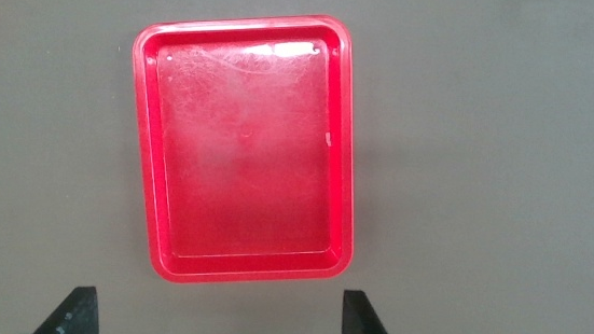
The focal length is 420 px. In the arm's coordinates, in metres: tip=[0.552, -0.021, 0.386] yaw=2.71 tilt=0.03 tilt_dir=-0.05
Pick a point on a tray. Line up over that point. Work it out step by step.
Tray: at (244, 157)
Where the gripper would land: (249, 154)
Offset right in the image ≈ -0.007 m
Offset up in the image ≈ -0.004 m
Image right, in the arm's axes = (cos(yaw), sin(yaw)) = (cos(2.71), sin(2.71)) = (-0.908, 0.418)
Image up, in the arm's axes = (-sin(yaw), cos(yaw)) = (-0.418, -0.908)
Move = offset right · image right + offset up · image up = -0.007 · (-0.908, 0.418) + (-0.004) · (-0.418, -0.908) = (0.008, 0.001) m
Target = tip + move = (0.552, -0.021) + (0.008, 0.001) = (0.560, -0.020) m
Distance to move = √(0.008² + 0.001²) = 0.008 m
Already lined up (within 0.02 m)? 0.008 < 0.02, so yes
